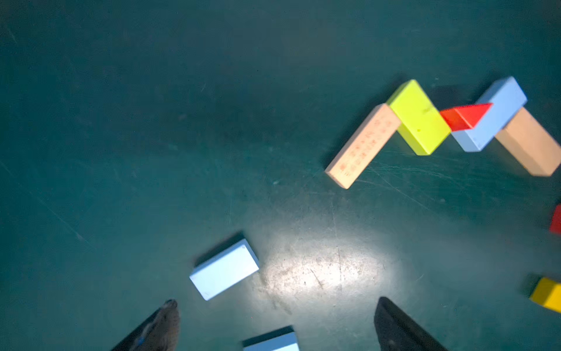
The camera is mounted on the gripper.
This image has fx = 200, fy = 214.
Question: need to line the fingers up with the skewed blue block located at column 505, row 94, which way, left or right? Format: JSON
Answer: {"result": "right"}

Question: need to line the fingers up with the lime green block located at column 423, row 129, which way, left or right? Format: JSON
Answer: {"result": "right"}

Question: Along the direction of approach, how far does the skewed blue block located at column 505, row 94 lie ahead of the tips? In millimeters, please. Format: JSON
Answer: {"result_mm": 133}

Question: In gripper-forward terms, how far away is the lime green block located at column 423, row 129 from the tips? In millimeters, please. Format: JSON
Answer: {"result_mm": 120}

